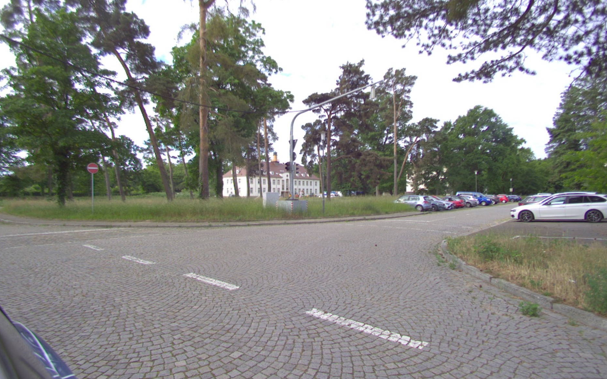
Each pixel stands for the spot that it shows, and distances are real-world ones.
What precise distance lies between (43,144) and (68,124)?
205cm

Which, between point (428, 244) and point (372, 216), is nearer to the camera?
point (428, 244)

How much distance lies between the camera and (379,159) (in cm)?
3202

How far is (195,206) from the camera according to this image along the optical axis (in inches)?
758

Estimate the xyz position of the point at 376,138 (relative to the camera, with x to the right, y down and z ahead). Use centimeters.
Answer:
(1746, -1196, 7733)

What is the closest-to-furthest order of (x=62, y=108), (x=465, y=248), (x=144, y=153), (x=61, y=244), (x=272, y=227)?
1. (x=465, y=248)
2. (x=61, y=244)
3. (x=272, y=227)
4. (x=62, y=108)
5. (x=144, y=153)

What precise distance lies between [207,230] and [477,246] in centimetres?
1187

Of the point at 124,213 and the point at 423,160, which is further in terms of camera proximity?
the point at 423,160

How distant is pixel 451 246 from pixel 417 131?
71997 millimetres

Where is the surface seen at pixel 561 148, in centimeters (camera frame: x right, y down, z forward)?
(5800, -899, 7363)

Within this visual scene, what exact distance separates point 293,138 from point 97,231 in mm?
11762

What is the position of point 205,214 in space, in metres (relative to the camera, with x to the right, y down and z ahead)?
(-5.65, 1.41, 18.61)

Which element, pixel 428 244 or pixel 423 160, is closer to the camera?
pixel 428 244

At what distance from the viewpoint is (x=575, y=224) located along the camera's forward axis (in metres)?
16.5

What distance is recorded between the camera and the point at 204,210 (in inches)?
742

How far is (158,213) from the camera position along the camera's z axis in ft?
60.0

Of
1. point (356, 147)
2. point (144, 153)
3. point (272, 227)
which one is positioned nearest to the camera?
point (272, 227)

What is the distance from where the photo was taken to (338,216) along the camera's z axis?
21.0 metres

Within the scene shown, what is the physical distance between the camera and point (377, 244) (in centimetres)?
1021

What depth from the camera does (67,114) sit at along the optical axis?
20.0 m

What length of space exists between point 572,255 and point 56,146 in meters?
26.3

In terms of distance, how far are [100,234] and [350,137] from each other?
2443 centimetres

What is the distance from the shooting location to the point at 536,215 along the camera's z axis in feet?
57.9
